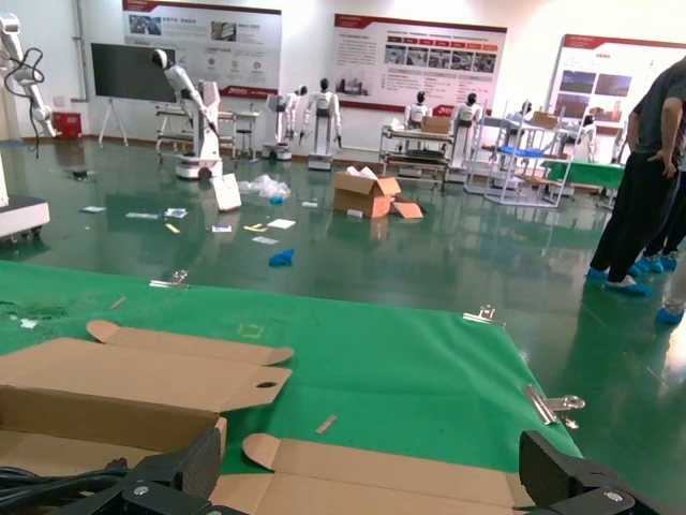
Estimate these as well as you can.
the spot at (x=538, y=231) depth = 449 centimetres
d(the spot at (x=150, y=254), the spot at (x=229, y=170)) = 298 centimetres
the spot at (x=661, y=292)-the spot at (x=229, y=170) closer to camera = the spot at (x=661, y=292)
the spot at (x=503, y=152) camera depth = 547 centimetres
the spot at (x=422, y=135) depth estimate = 589 centimetres
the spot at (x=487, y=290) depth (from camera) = 301 centimetres
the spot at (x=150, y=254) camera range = 297 centimetres
